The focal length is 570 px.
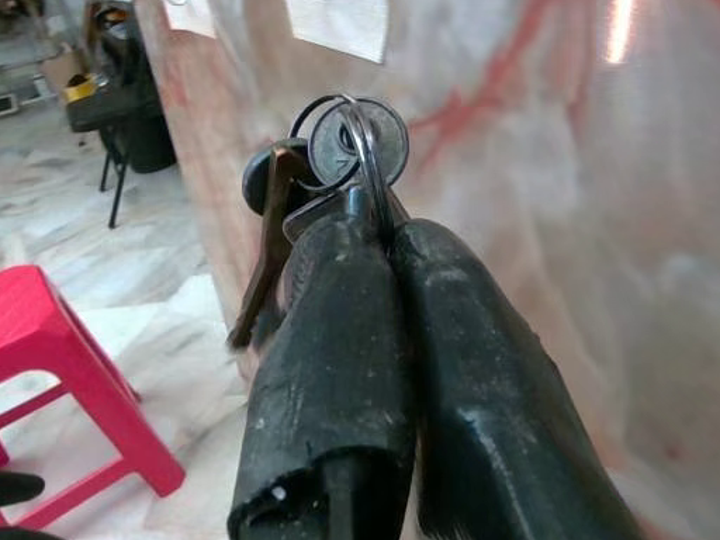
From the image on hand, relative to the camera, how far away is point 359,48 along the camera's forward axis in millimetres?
222

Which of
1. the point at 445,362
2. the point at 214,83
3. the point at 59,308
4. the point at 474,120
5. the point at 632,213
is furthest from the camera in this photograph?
the point at 59,308

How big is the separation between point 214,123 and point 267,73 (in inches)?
5.83

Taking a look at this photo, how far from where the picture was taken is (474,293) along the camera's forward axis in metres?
0.068

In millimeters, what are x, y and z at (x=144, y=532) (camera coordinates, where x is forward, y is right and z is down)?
(1079, -411, 498)

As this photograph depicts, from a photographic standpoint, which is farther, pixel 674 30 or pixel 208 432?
pixel 208 432

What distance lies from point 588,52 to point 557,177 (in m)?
0.034

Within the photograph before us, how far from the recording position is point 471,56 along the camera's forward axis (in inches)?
6.64

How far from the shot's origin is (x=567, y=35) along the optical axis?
136mm

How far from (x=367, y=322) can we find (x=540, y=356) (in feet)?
0.067

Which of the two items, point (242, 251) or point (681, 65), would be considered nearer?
point (681, 65)

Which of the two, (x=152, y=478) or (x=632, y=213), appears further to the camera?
(x=152, y=478)

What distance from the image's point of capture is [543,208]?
162mm

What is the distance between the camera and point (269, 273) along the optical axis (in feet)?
0.405

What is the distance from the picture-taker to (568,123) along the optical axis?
144mm

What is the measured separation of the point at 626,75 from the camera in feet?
0.412

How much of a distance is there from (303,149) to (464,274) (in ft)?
0.174

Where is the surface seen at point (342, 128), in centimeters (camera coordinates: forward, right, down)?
(10.6, -0.3, -2.7)

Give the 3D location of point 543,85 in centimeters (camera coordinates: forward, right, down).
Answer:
(14.8, 4.9, -5.0)

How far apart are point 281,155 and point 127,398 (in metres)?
1.010

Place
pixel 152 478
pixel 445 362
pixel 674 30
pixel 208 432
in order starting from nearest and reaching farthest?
1. pixel 445 362
2. pixel 674 30
3. pixel 152 478
4. pixel 208 432

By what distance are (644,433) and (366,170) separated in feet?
0.375

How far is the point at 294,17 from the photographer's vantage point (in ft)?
0.868
